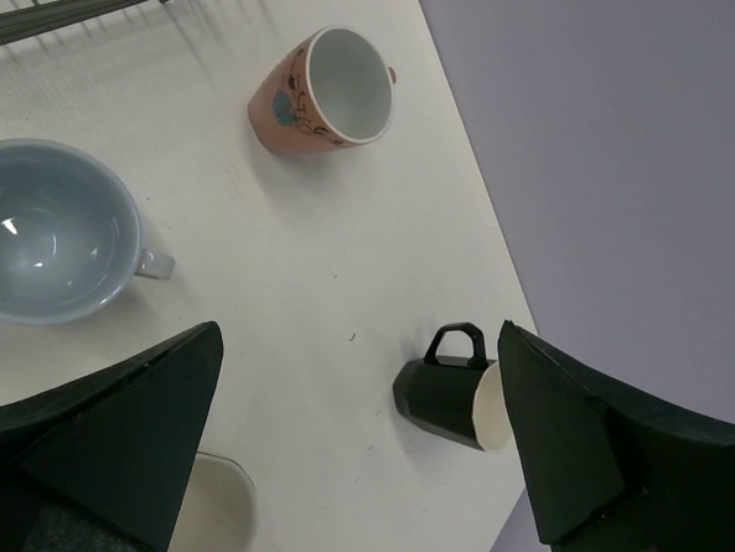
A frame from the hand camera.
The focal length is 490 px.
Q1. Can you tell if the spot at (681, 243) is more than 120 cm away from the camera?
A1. no

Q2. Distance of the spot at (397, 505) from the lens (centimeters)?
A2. 51.0 cm or so.

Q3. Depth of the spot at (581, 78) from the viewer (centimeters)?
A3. The camera is 47.5 cm from the spot at (581, 78).

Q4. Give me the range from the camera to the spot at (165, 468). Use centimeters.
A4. Its depth is about 11.2 cm.

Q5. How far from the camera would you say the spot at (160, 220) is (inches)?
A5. Maybe 13.9 in.

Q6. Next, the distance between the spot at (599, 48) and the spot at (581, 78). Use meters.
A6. It's about 0.031 m.

